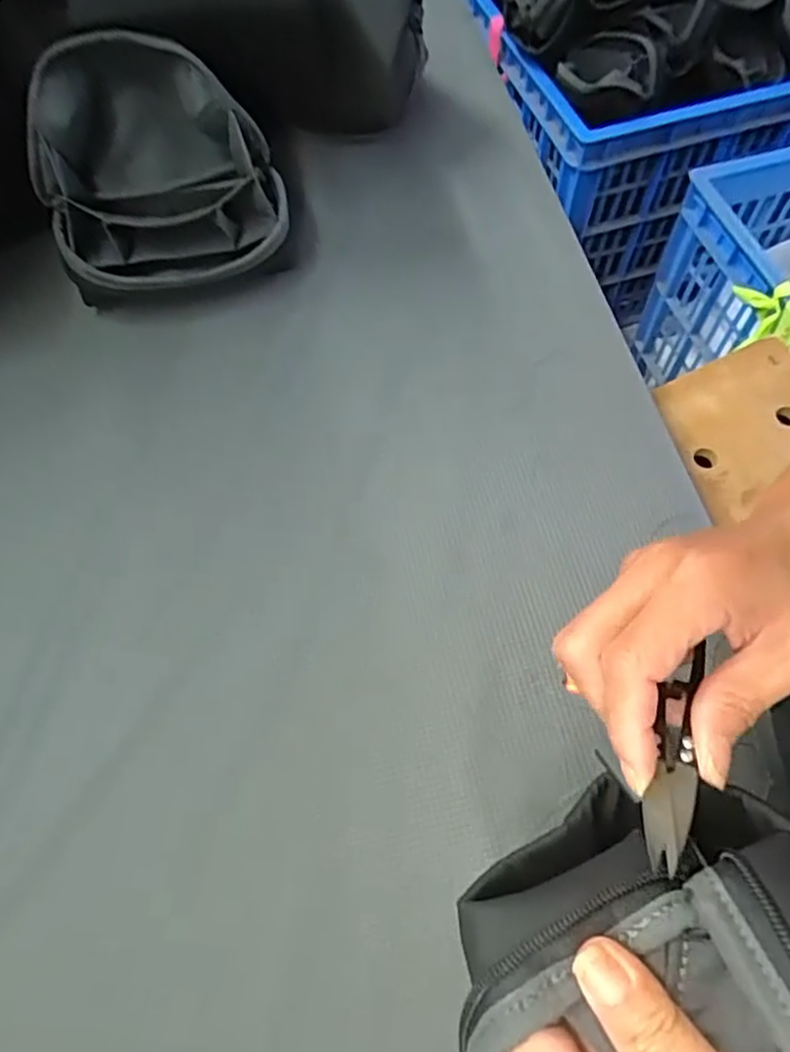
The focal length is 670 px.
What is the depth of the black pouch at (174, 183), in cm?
48.4
